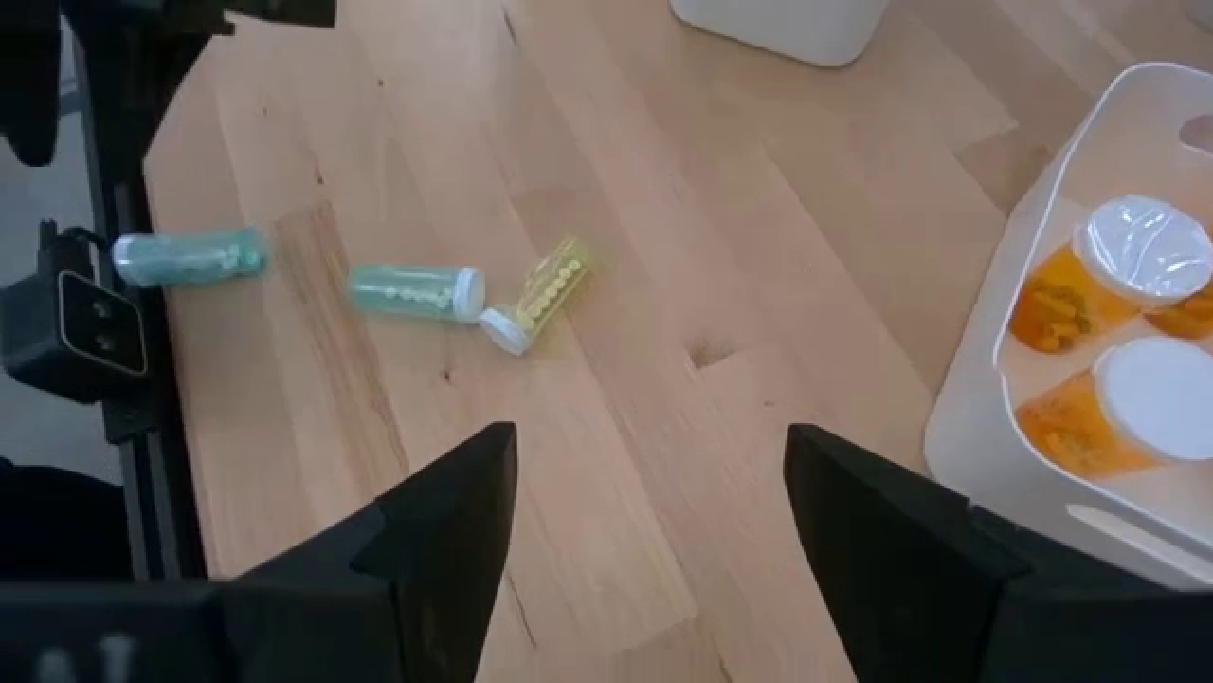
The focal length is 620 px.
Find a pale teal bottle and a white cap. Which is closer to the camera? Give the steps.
Pale teal bottle: pixel (410, 291), depth ≈ 29.5 cm
White cap: pixel (1157, 370), depth ≈ 21.8 cm
Compare the depths: 21.8 < 29.5
Answer: white cap
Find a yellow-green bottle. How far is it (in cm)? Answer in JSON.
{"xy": [512, 323], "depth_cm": 28.2}
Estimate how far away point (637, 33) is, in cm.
38.3
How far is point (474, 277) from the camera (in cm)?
29.3
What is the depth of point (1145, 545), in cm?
20.3
